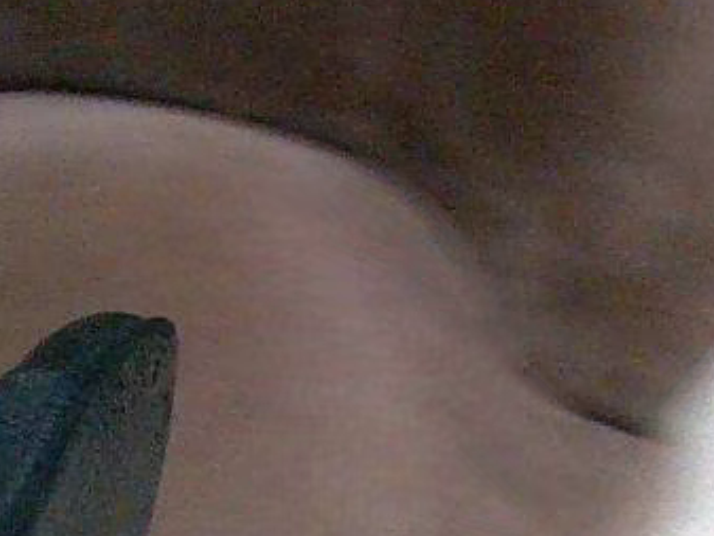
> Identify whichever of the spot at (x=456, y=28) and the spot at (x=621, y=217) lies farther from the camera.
spot at (x=456, y=28)
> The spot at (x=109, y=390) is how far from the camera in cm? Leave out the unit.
7.8
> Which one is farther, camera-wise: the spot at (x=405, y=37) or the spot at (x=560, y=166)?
spot at (x=405, y=37)
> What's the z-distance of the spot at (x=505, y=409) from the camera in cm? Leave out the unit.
53.1
